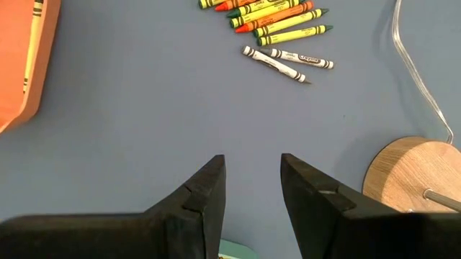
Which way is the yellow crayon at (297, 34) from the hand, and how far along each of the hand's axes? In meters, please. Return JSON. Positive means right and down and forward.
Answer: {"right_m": 0.062, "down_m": -0.062, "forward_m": 0.181}
